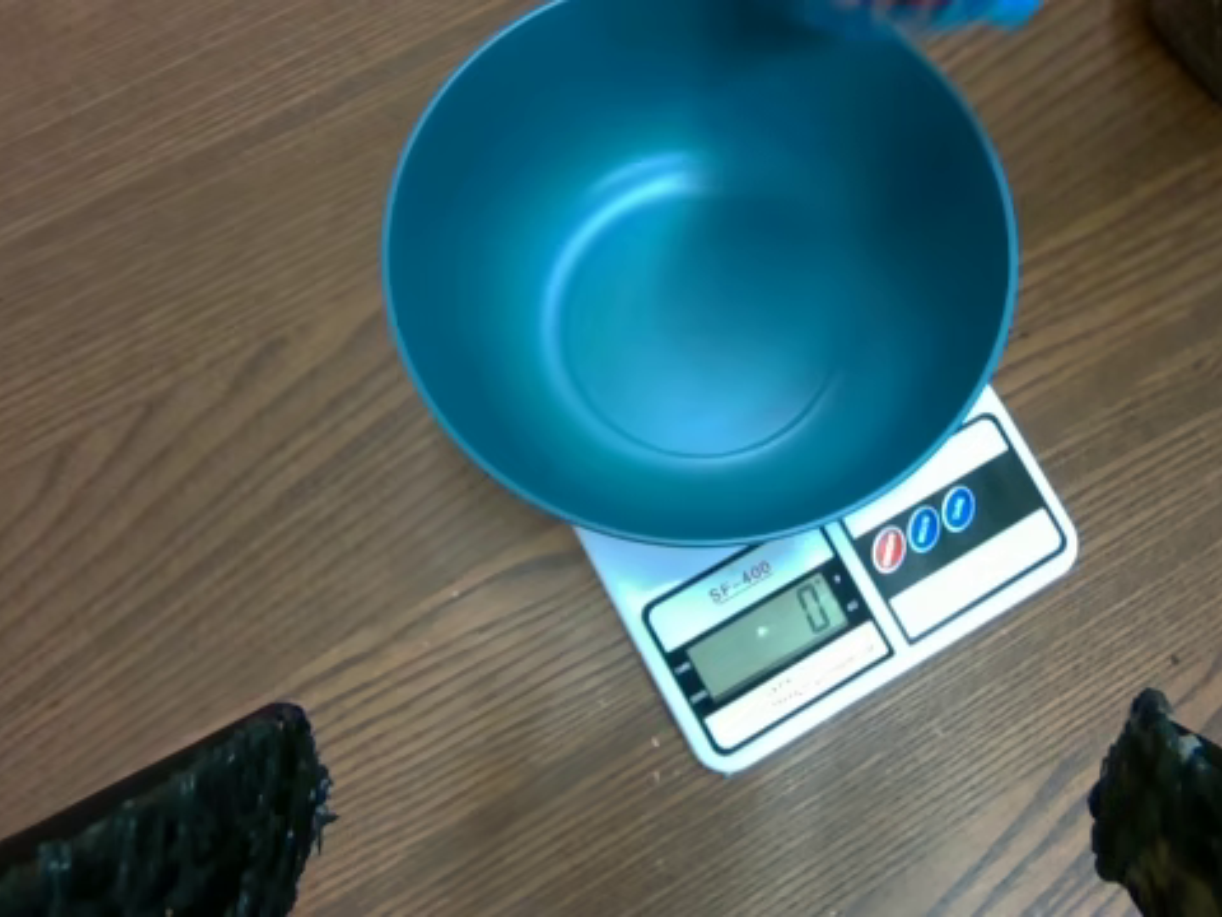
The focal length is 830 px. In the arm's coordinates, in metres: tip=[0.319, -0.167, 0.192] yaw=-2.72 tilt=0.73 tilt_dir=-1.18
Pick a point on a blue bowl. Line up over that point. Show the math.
Blue bowl: pixel (703, 233)
Where the gripper would land: (704, 714)
Offset right in the image ≈ -0.002 m
Offset up in the image ≈ 0.165 m
Image right, in the arm's axes = (cos(yaw), sin(yaw)) = (cos(-2.72), sin(-2.72)) = (-0.912, -0.409)
Image up, in the arm's axes = (-sin(yaw), cos(yaw)) = (0.409, -0.912)
Move = offset right * image right + offset up * image up = -0.002 * (-0.912, -0.409) + 0.165 * (0.409, -0.912) = (0.069, -0.150) m
Goal = tip + move = (0.319, -0.167) + (0.069, -0.150) = (0.388, -0.317) m
Distance to move = sqrt(0.069^2 + (-0.150)^2) = 0.165 m
Already lined up (within 0.02 m)? 0.165 >= 0.02, so no
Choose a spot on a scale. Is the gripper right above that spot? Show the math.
Scale: pixel (777, 625)
Where the gripper would land: (704, 714)
Offset right in the image ≈ 0.024 m
Offset up in the image ≈ 0.029 m
Image right, in the arm's axes = (cos(yaw), sin(yaw)) = (cos(-2.72), sin(-2.72)) = (-0.912, -0.409)
Image up, in the arm's axes = (-sin(yaw), cos(yaw)) = (0.409, -0.912)
Move = offset right * image right + offset up * image up = 0.024 * (-0.912, -0.409) + 0.029 * (0.409, -0.912) = (-0.010, -0.036) m
Goal = tip + move = (0.319, -0.167) + (-0.010, -0.036) = (0.309, -0.203) m
Distance to move = sqrt((-0.010)^2 + (-0.036)^2) = 0.037 m
Lined up (within 0.02 m)? 0.037 >= 0.02, so no
